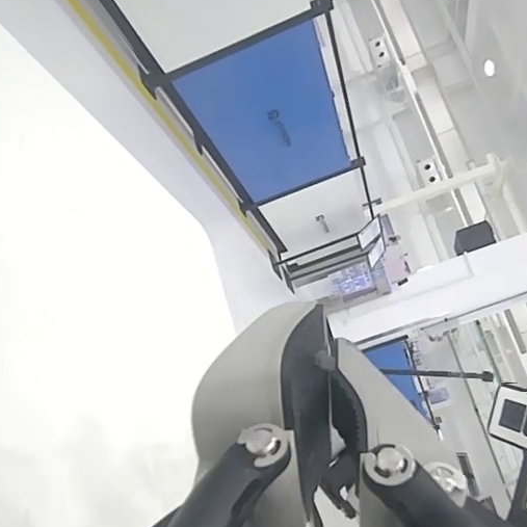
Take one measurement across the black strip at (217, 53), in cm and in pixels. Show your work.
Physical span ≈ 79.9 cm
Edge pixels: (147, 85), (332, 2)
Span in the image = √((332 - 147)² + (85 - 2)²) = 203 px
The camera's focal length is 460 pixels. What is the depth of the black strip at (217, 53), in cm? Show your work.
Distance from the camera = focal length × physical span / span in the image = 460 × 79.9 / 203 = 181.1 cm
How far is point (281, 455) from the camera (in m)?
0.09
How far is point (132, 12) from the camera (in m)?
1.63
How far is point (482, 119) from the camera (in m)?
4.74
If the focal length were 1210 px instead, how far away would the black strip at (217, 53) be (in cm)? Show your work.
Distance from the camera = focal length × physical span / span in the image = 1210 × 79.9 / 203 = 476.3 cm
